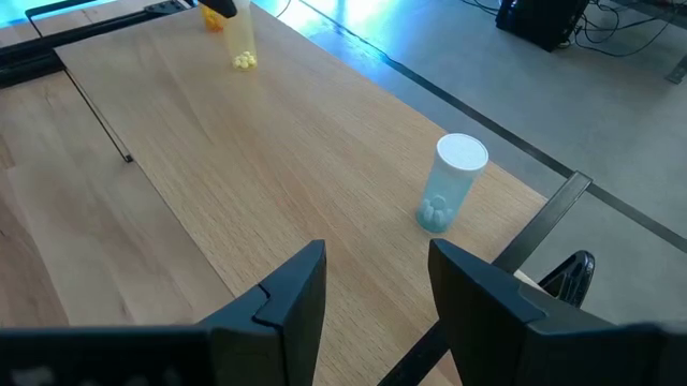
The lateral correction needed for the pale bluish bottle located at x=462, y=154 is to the right.
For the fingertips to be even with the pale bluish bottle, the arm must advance seven centimetres.
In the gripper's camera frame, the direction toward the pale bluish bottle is up.
